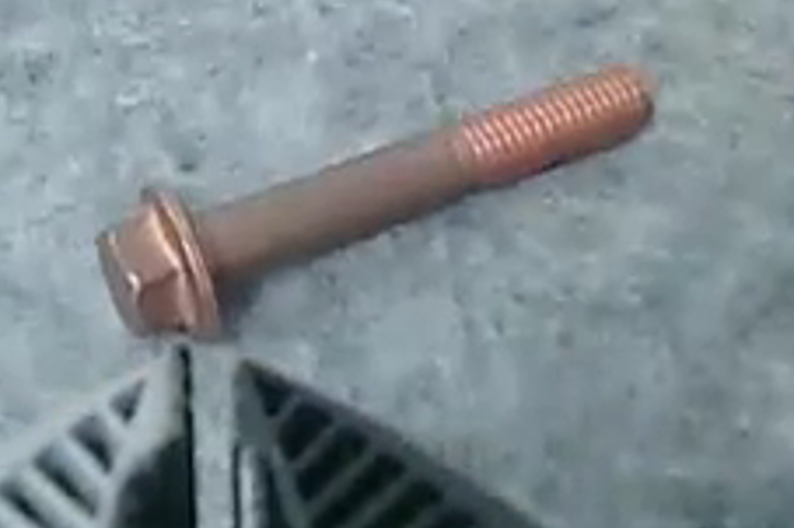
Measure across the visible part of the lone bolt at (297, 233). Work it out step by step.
Real size ≈ 6.7 cm
Edge pixels: (110, 285), (620, 146)
Apparent size = √((620 − 110)² + (285 − 146)²) = 529 px
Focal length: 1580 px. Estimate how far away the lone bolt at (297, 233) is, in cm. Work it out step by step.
Distance from the camera = focal length × real size ÷ apparent size = 1580 × 6.7 ÷ 529 = 20.0 cm
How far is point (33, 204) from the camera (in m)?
0.20
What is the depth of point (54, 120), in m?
0.20
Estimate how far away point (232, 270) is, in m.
0.18
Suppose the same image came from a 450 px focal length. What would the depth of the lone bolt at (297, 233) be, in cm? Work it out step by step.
Distance from the camera = focal length × real size ÷ apparent size = 450 × 6.7 ÷ 529 = 5.7 cm
